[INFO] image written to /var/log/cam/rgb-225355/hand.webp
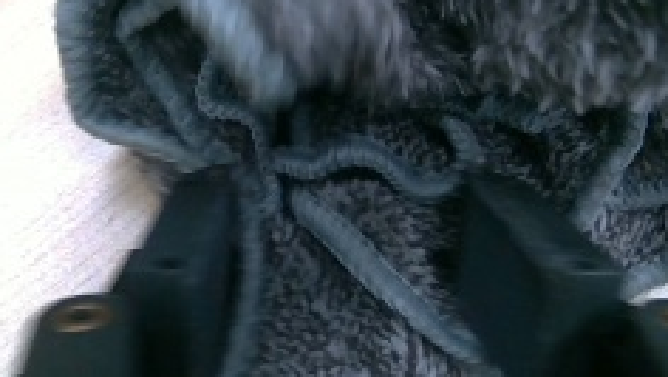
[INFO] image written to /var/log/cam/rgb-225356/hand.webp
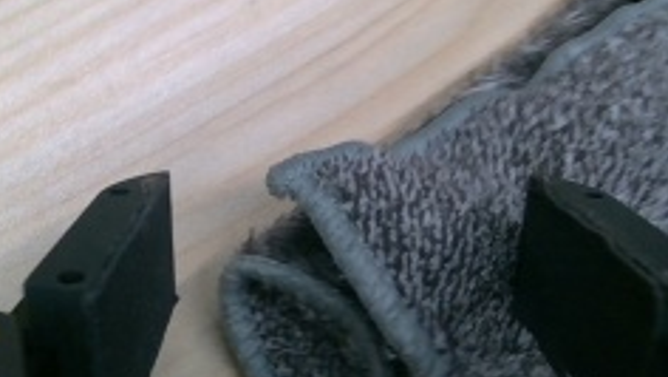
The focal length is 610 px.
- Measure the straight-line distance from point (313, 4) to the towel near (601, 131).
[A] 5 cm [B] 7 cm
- B
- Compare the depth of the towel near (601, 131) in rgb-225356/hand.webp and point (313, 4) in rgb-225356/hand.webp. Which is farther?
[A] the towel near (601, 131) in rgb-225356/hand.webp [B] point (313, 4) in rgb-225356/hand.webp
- B
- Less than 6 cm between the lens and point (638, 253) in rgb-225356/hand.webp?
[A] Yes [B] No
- B
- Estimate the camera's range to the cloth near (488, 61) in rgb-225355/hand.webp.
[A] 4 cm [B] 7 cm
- B
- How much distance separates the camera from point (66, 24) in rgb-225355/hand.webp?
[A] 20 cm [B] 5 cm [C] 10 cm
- C
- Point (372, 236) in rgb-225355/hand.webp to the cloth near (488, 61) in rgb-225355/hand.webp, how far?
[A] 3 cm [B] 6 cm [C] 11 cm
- A
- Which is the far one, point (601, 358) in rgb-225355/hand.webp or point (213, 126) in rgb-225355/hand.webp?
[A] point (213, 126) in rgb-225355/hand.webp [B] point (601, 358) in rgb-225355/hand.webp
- A
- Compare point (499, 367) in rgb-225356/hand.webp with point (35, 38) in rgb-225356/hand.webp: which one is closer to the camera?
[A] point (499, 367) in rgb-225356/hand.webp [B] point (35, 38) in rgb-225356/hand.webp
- A
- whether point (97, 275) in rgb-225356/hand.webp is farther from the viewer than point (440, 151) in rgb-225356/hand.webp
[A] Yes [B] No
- B
